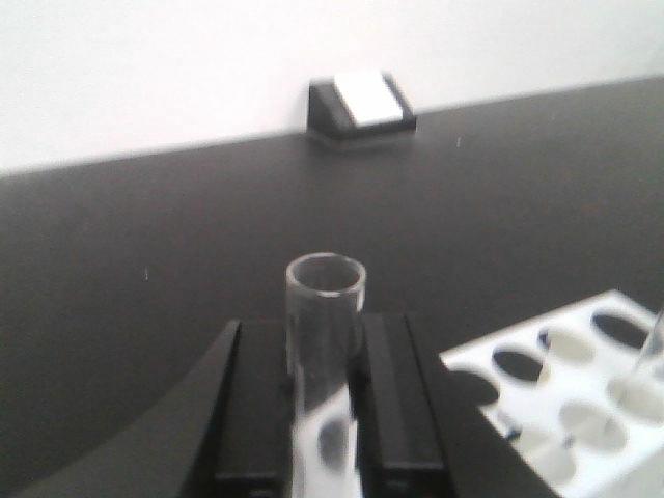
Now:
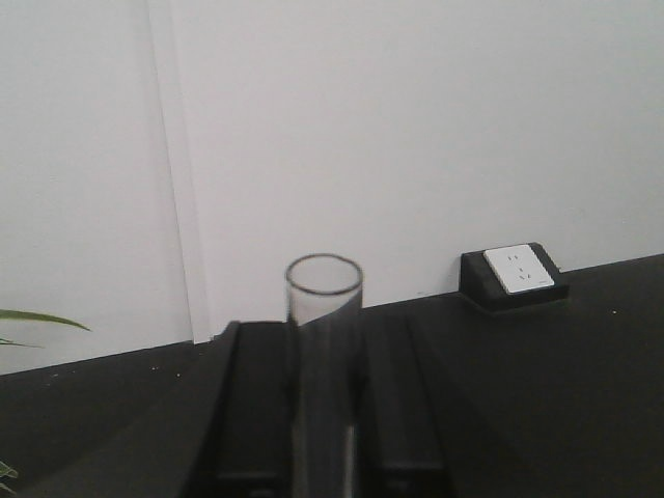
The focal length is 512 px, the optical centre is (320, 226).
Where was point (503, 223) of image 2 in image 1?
[354, 50]
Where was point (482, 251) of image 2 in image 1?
[332, 78]
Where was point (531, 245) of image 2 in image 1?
[382, 72]
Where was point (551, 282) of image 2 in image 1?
[400, 116]
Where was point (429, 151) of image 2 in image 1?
out of view
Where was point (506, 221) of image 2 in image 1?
[358, 47]
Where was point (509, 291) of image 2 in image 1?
[359, 124]
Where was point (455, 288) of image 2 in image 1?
[303, 122]
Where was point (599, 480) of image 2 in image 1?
[445, 277]
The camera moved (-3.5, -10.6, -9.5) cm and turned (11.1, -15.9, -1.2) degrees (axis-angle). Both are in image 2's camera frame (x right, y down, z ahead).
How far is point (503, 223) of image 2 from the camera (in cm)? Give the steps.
In image 1: (354, 50)
Lens distortion: small
Corrected for the turn = (354, 50) rotated by (-11.1, 15.9, 1.2) degrees = (501, 151)
Disparity in y = 151 - 223 = -72 px
Pixels from centre = 151 - 226 = -75 px
Depth = (focal length * move down - pixels from centre * move ahead) / disparity = (512 * (-10.6) - (-75) * (-9.5)) / (-72) = (-5427.2 - 712.5) / (-72) = -6139.7 / (-72) = 85.3 cm
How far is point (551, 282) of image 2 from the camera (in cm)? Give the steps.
In image 1: (400, 116)
Lens distortion: small
Corrected for the turn = (400, 116) rotated by (-11.1, 15.9, 1.2) degrees = (554, 216)
Disparity in y = 216 - 282 = -66 px
Pixels from centre = 216 - 226 = -10 px
Depth = (focal length * move down - pixels from centre * move ahead) / disparity = (512 * (-10.6) - (-10) * (-9.5)) / (-66) = (-5427.2 - 95) / (-66) = -5522.2 / (-66) = 83.7 cm
